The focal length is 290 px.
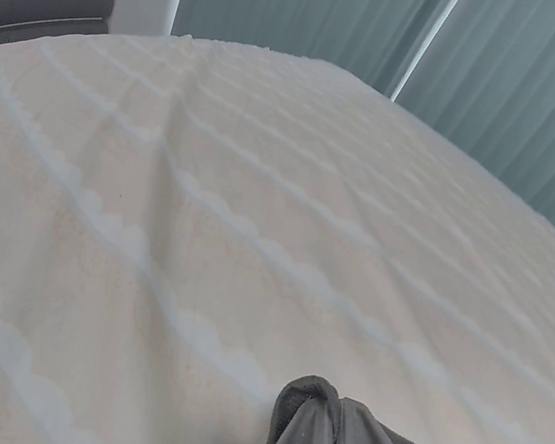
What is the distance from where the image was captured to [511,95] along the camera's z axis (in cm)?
98.0

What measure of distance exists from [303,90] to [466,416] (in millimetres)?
597

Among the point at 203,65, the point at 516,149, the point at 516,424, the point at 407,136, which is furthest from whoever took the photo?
the point at 516,149

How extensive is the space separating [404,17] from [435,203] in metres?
1.26

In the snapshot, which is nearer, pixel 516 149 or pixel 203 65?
pixel 203 65

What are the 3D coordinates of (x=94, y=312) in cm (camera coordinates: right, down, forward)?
(-8.7, 4.0, 12.2)

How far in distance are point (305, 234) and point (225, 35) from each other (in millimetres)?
1925

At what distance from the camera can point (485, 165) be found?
1.15 metres

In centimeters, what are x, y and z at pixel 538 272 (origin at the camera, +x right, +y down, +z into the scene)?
(46.5, 8.1, 37.7)

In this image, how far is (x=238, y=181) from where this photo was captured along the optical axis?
0.24 meters

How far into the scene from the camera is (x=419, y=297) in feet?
0.69

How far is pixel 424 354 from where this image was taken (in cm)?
16.7

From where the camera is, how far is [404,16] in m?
1.13

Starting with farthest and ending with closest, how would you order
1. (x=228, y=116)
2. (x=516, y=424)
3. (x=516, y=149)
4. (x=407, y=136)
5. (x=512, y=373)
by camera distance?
(x=516, y=149) > (x=407, y=136) > (x=228, y=116) > (x=512, y=373) > (x=516, y=424)

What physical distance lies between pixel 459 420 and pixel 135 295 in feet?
0.67

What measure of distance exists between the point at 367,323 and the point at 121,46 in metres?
0.53

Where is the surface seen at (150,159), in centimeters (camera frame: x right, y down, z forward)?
(-10.0, -5.0, 22.2)

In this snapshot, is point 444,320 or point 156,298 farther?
point 444,320

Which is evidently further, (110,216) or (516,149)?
(516,149)

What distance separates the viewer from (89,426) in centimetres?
8.6

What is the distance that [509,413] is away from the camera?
0.468 ft

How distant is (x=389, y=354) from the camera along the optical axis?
0.522 feet

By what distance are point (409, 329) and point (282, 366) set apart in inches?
4.01
